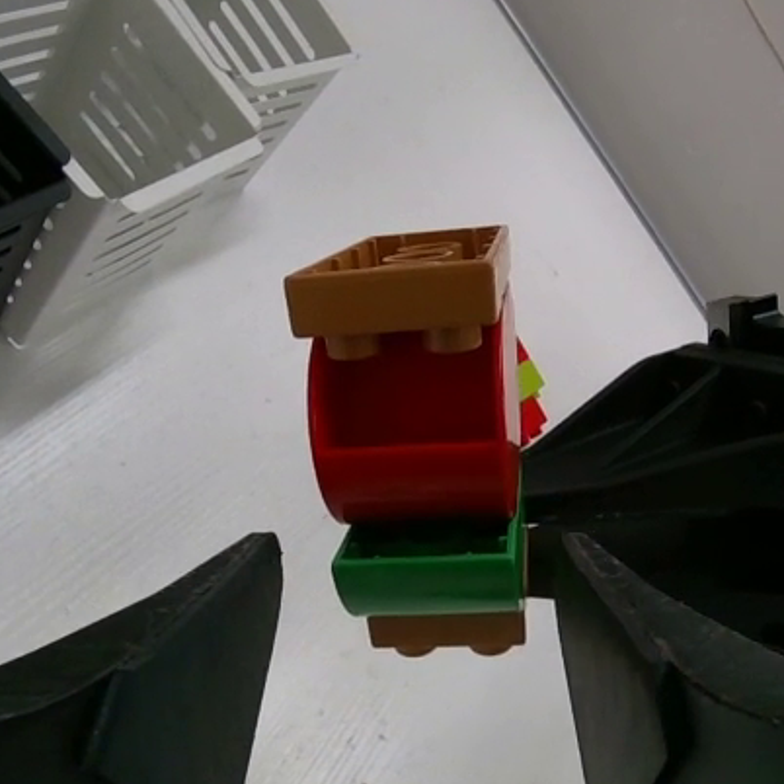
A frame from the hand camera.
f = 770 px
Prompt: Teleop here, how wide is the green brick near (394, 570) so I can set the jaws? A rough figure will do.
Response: 15 millimeters or so.

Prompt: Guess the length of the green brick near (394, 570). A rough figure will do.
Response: I make the green brick near (394, 570) about 30 millimeters.

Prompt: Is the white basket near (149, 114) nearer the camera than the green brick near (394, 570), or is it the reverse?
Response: That's the green brick.

